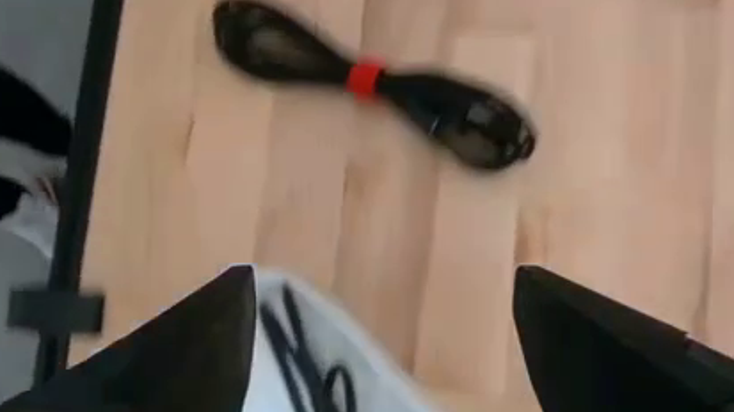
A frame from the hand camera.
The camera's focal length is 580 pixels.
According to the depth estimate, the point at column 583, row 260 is 29cm from the camera.
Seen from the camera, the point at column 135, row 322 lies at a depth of 31cm.
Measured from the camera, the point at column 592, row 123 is 30cm away.
